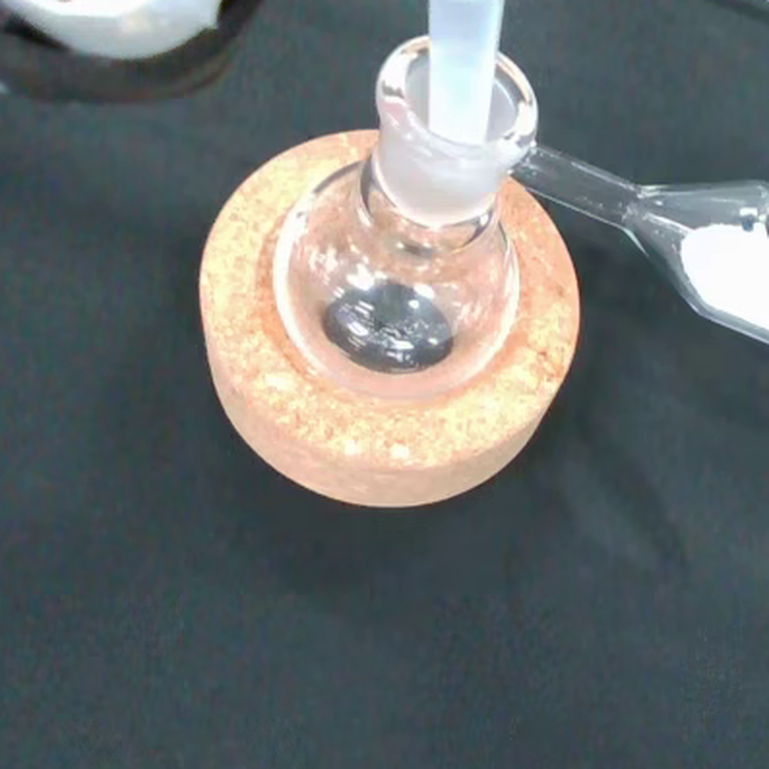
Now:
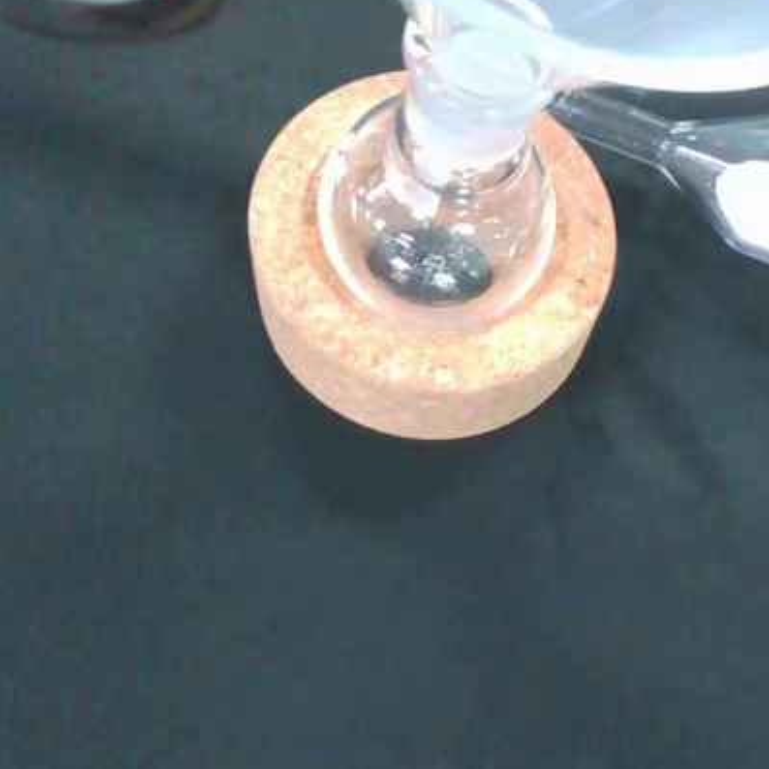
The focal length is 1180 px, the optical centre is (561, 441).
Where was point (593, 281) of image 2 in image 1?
[556, 353]
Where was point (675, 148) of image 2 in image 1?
[641, 212]
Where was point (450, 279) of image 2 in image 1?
[409, 347]
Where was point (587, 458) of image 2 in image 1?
[545, 527]
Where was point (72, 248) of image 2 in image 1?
[15, 301]
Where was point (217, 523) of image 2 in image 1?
[160, 594]
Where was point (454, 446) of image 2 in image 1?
[408, 512]
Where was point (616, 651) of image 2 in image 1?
[570, 730]
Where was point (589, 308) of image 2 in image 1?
[551, 382]
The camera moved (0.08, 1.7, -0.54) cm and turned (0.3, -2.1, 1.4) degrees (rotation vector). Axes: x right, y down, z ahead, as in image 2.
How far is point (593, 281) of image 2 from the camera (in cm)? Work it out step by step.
In image 1: (556, 353)
Lens distortion: small
With the camera's turn undone = (556, 353) rotated by (-0.3, 2.1, -1.4) degrees = (597, 359)
Parallax in y = 359 - 281 = 78 px
Pixels from centre = 359 - 441 = -82 px
Depth = (focal length · move down - pixels from centre · move ahead) / parallax = (1180 · 1.7 - (-82) · (-0.54)) / 78 = (2006 - 44.28) / 78 = 1961.72 / 78 = 25.2 cm
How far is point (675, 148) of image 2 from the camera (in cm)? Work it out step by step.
In image 1: (641, 212)
Lens distortion: small
With the camera's turn undone = (641, 212) rotated by (-0.3, 2.1, -1.4) degrees = (679, 215)
Parallax in y = 215 - 148 = 67 px
Pixels from centre = 215 - 441 = -226 px
Depth = (focal length · move down - pixels from centre · move ahead) / parallax = (1180 · 1.7 - (-226) · (-0.54)) / 67 = (2006 - 122.04) / 67 = 1883.96 / 67 = 28.1 cm
